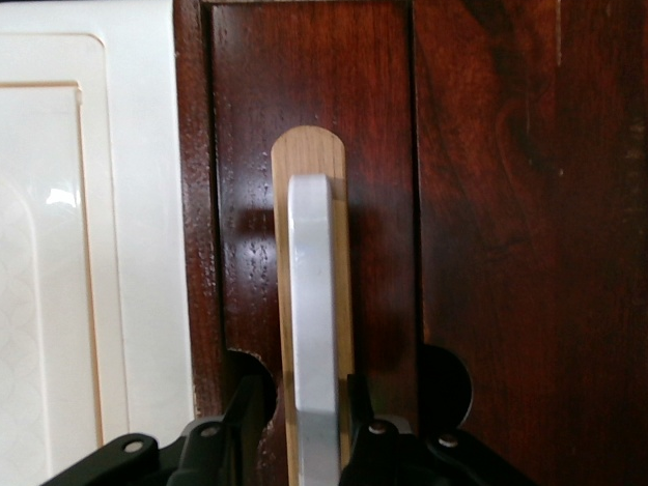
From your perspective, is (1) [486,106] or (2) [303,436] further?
(1) [486,106]

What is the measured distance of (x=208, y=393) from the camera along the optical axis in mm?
166

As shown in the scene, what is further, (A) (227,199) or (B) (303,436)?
(A) (227,199)

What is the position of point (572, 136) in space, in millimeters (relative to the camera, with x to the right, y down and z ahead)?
(98, -42, 157)

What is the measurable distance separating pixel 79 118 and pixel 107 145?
0.59 inches

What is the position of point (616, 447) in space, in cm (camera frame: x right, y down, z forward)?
(12.2, 8.5, 16.5)

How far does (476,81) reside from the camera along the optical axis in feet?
0.513

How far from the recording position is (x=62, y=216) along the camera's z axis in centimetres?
16.3

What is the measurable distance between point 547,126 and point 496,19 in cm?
4.6

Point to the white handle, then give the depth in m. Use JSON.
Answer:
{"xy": [311, 335], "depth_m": 0.131}

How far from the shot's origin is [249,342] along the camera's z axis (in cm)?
16.4

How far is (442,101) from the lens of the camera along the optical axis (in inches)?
6.17

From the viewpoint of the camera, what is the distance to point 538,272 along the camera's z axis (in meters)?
0.160

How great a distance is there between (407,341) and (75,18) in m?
0.184

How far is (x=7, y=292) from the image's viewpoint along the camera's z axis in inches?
6.52

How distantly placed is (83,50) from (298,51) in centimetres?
8.5

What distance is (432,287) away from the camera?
161 mm
